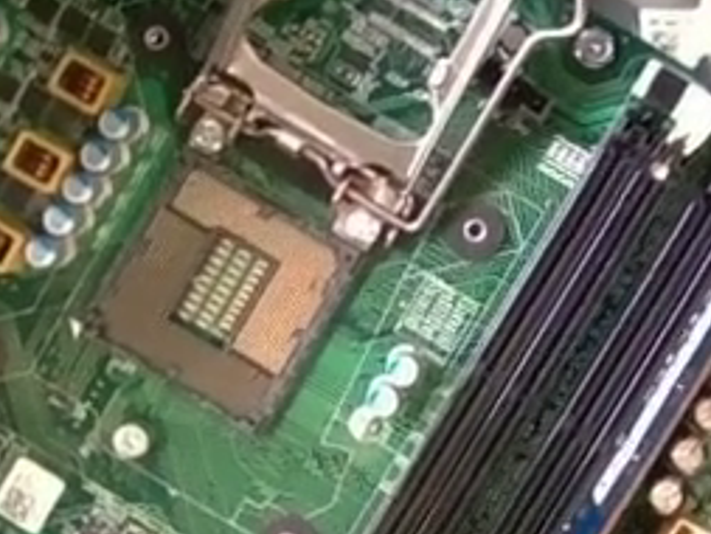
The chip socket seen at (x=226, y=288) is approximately 4.1 centimeters in width.
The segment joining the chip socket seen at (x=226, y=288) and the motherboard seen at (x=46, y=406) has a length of 4.5 centimeters.
